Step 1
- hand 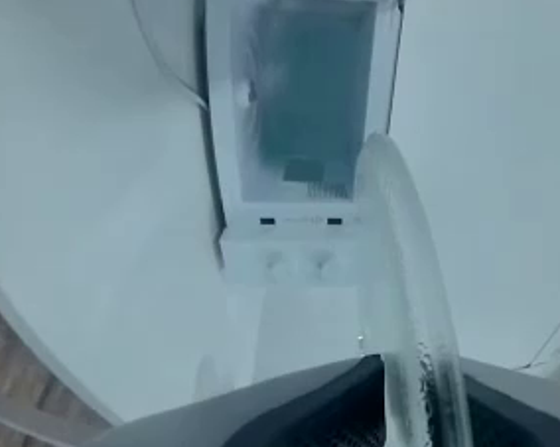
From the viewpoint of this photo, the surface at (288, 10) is 0.355m away.
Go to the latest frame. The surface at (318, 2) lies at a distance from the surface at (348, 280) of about 0.401m.
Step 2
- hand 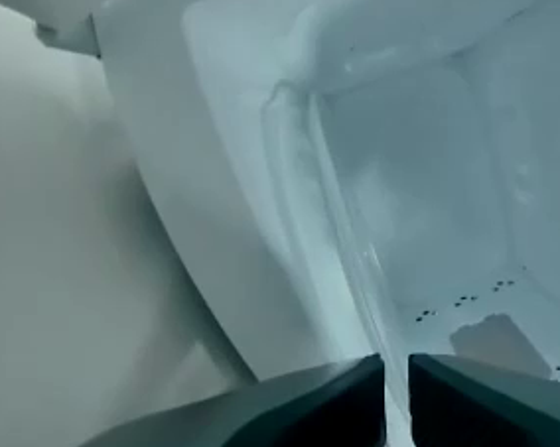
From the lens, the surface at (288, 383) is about 0.088m away.
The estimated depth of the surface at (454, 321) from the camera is 0.265m.
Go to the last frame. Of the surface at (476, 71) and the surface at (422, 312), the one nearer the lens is the surface at (476, 71).
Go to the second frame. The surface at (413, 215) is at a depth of 0.285m.
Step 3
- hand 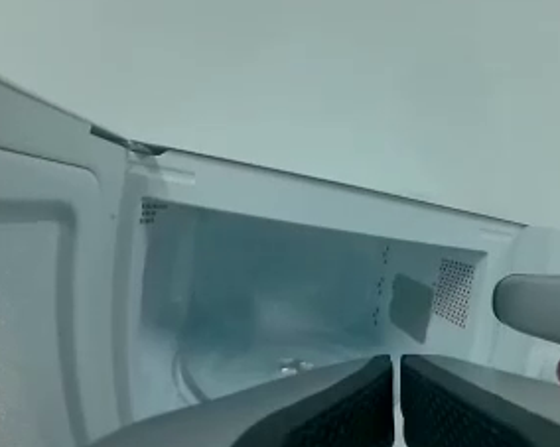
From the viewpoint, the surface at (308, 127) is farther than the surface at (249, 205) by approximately 0.311m.
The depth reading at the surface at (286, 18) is 0.497m.
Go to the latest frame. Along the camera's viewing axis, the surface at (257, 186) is 0.196m out.
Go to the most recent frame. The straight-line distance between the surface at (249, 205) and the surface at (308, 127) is 0.353m.
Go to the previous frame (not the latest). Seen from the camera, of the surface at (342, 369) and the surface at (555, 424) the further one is the surface at (342, 369).
